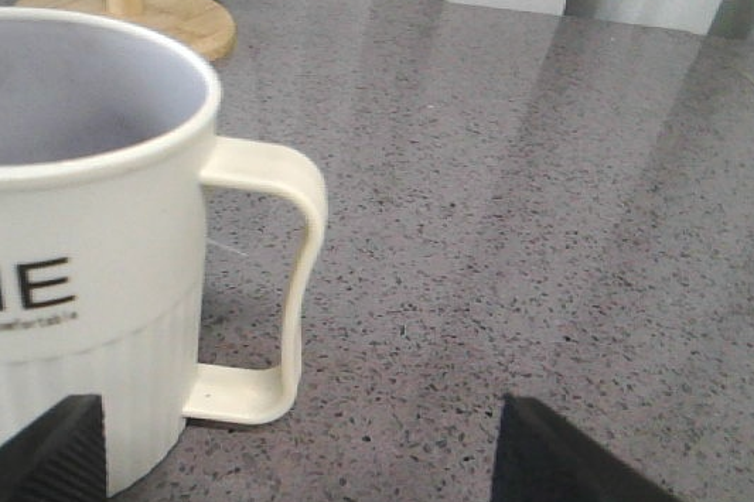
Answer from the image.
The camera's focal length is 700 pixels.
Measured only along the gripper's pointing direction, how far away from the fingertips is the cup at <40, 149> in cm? 9.0
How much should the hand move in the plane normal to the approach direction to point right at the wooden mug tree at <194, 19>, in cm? left by 7.2; up by 6.9
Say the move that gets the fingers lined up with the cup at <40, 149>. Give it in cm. left by 7.4; up by 3.7
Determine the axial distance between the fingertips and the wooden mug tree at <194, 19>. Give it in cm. 36.4
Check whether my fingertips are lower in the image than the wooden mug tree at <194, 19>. yes
